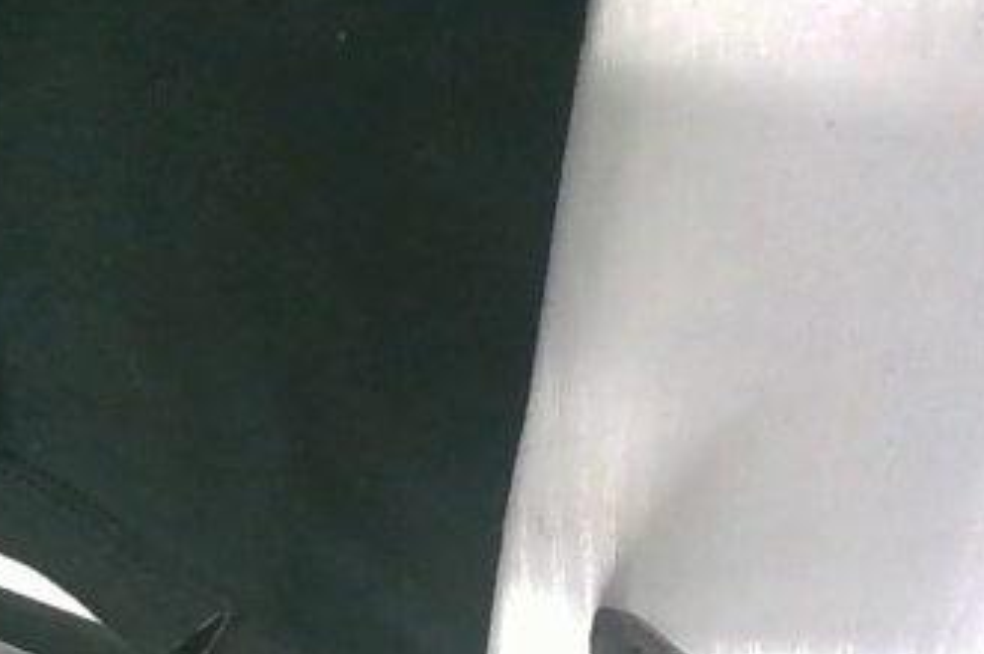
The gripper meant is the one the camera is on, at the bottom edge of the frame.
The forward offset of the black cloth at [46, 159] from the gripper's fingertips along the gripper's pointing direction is 5.0 cm.
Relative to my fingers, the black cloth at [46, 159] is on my left.
